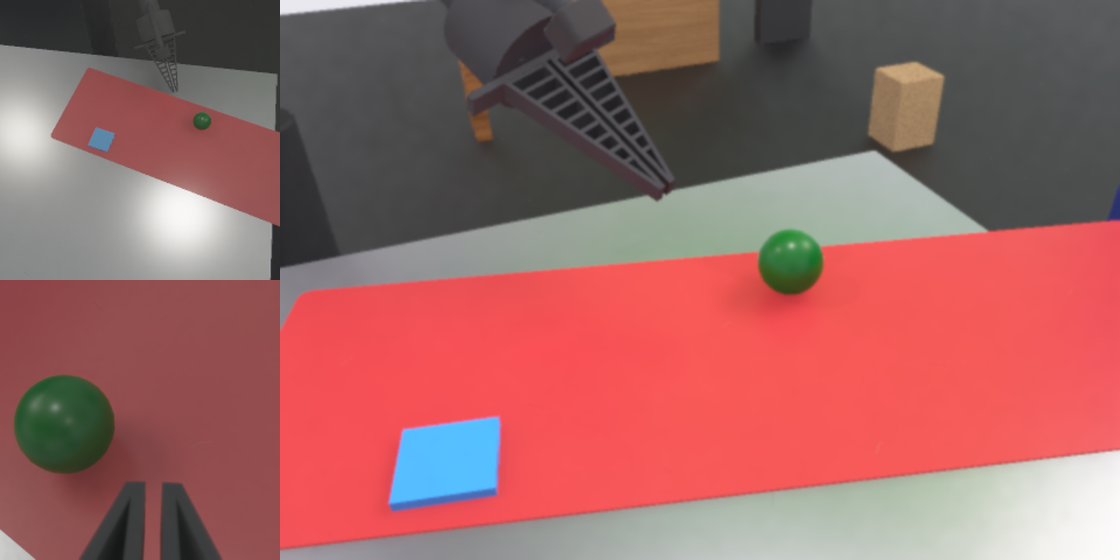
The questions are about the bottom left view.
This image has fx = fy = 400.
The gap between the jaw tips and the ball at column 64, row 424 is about 7 cm.
